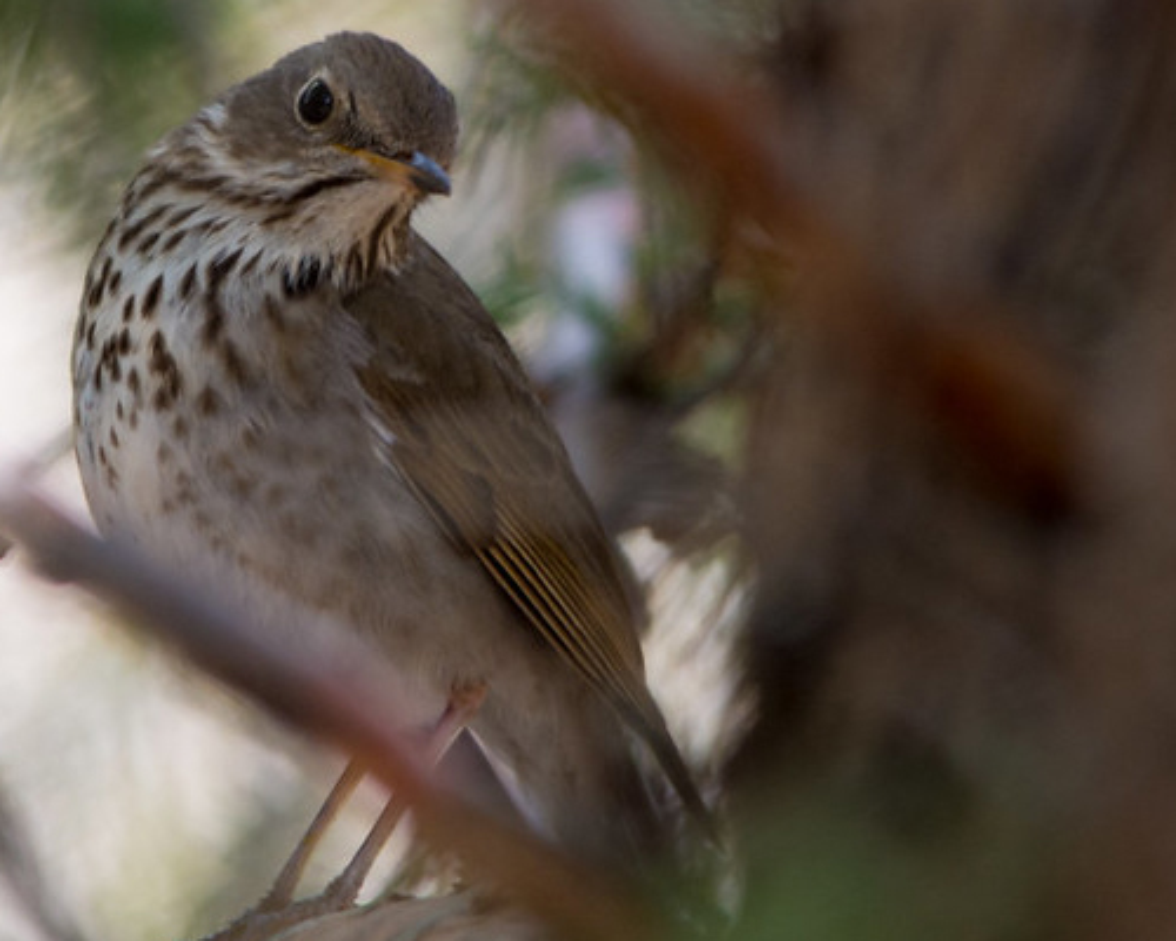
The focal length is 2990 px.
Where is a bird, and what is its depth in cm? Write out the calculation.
Location: (363, 436)
Edges: (172, 132), (624, 852)
Span in pixels = √((624 - 172)² + (852 - 132)²) = 850 px
Real span ≈ 11.0 cm
Distance = focal length × real span / span in pixels = 2990 × 11.0 / 850 = 38.7 cm
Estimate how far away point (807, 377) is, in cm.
28.3
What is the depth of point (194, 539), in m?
0.377
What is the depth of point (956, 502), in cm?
27.1
